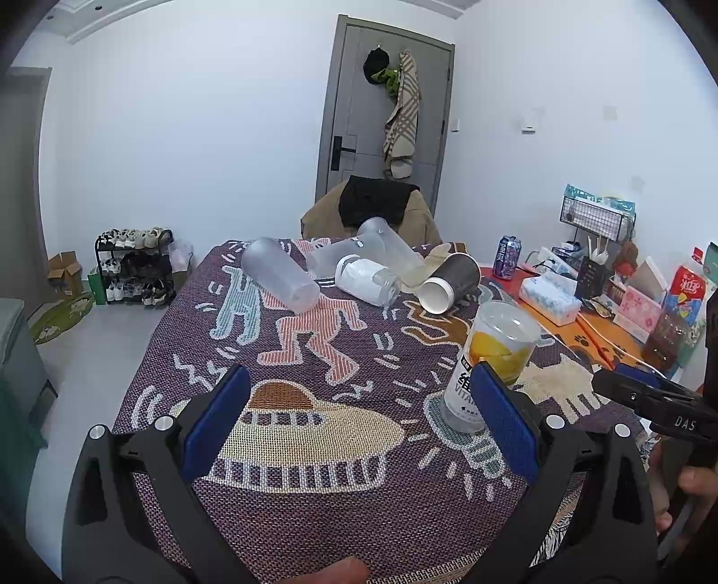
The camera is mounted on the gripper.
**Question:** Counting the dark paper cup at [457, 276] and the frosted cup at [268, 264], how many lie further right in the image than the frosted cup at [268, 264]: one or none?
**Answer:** one

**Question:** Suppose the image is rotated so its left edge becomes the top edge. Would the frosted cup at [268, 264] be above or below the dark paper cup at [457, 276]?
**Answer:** above

